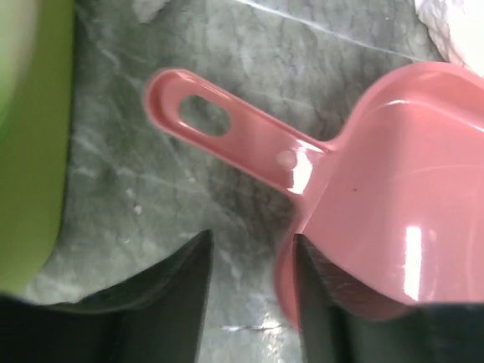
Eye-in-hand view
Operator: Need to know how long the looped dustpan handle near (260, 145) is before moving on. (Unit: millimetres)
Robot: around 78 mm
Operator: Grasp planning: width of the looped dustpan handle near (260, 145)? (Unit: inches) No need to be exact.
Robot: around 1 in
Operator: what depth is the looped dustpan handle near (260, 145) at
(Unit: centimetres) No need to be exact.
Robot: around 14 cm
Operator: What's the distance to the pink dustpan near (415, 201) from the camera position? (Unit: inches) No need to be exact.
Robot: around 7 in
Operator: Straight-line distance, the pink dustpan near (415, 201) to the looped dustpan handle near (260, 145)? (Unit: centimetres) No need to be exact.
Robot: around 9 cm
